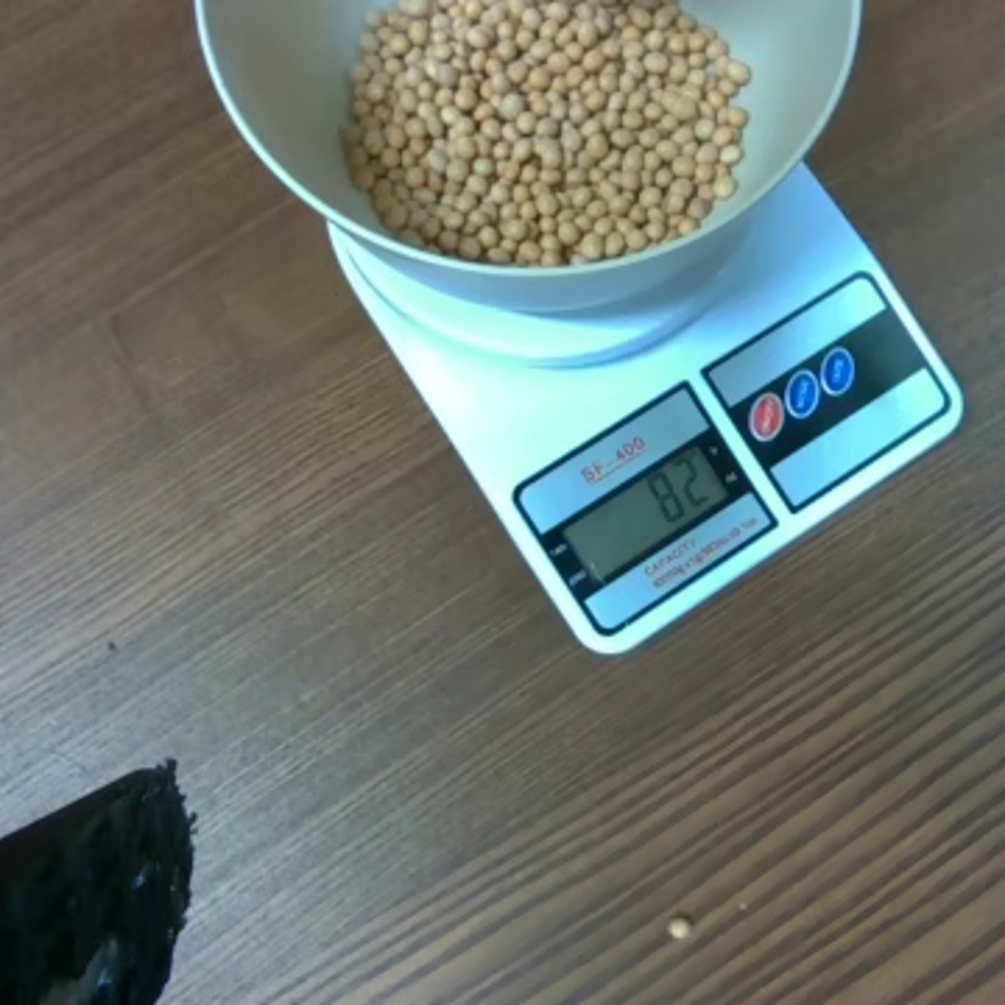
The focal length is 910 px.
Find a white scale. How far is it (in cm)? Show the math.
Location: (668, 456)
Edge pixels: (462, 451), (838, 209)
Size in the image = √((838 − 462)² + (451 − 209)²) = 447 px
Real size ≈ 14.9 cm
Depth = focal length × real size / size in the image = 910 × 14.9 / 447 = 30.3 cm
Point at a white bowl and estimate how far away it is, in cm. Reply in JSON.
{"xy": [283, 43], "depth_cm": 24.5}
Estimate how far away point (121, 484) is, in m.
0.301
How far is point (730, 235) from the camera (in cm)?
24.7
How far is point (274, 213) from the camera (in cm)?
32.1
